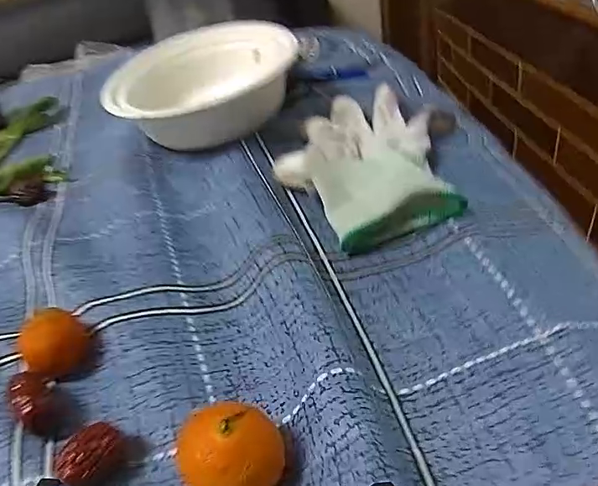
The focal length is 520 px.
Q1. how far is it the spot at (595, 158) to the spot at (247, 480)
I need it in cm. A rough figure will do.
A1. About 58 centimeters.

Q2. Find the real distance, not the image one, between the spot at (418, 154) and the spot at (253, 420). I need it in cm. A rough figure will do.
A2. About 19 centimeters.

Q3. Compared with the spot at (253, 420), is the spot at (489, 385) closer to the camera?
A3. No.

Q4. Between the spot at (595, 158) and the spot at (231, 68), which is nearer the lens?
A4. The spot at (231, 68).

Q5. Guess how far the spot at (200, 175) is from the lens. I need it in cm. A rough figure will do.
A5. About 33 centimeters.

Q6. Is the spot at (247, 480) more distant from the camera than 8.5 centimeters?
A6. Yes.

Q7. The spot at (418, 154): more than 23 centimeters from the lens or not?
A7. Yes.

Q8. Please compute the straight-line distance between the spot at (231, 68) and the spot at (489, 385). I need it in cm. A rough figure will do.
A8. About 33 centimeters.

